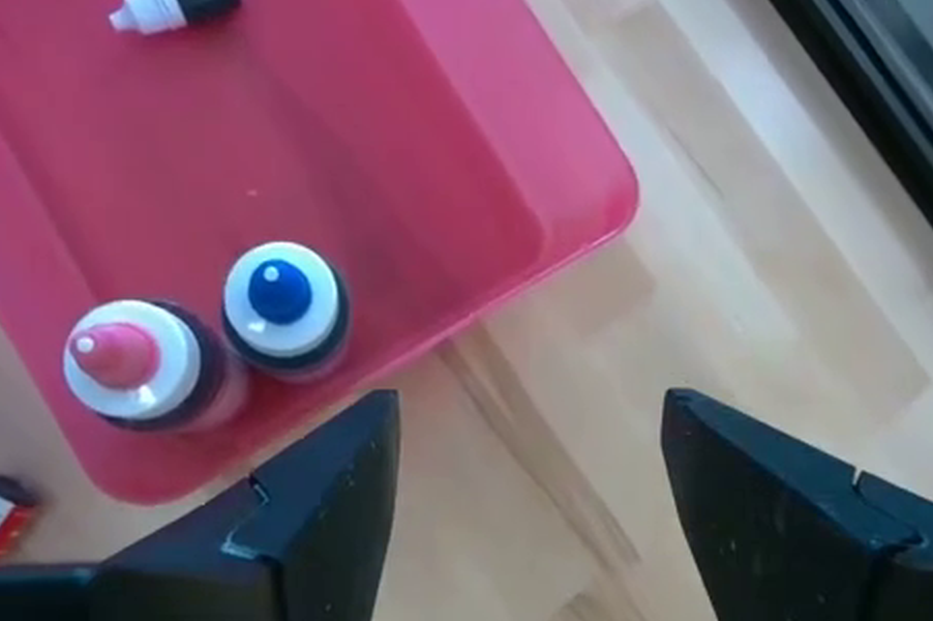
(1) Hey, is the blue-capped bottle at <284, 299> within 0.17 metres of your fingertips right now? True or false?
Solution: true
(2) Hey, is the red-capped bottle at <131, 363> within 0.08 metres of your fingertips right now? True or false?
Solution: false
